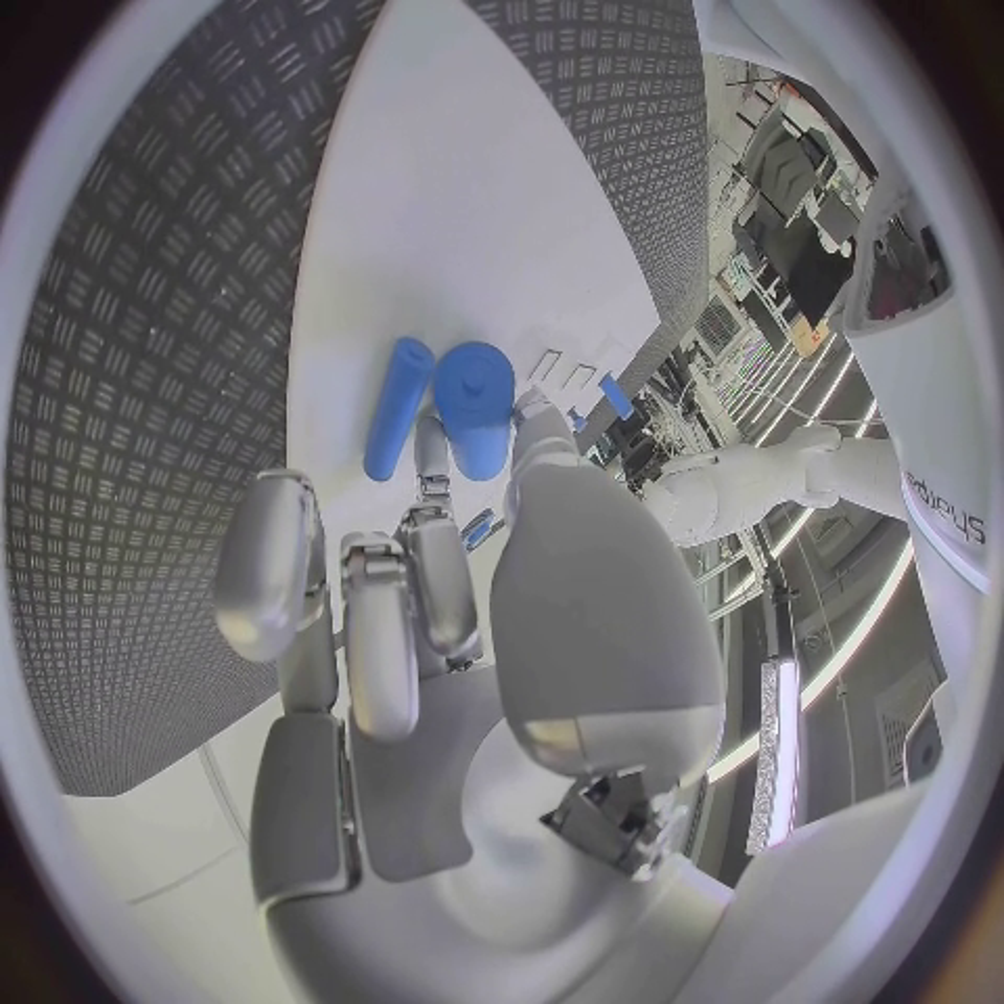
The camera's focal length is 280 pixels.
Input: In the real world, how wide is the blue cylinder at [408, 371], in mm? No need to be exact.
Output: approximately 15 millimetres
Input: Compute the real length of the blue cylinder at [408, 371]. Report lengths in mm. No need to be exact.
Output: approximately 53 millimetres
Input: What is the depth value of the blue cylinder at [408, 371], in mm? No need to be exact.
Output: approximately 90 millimetres
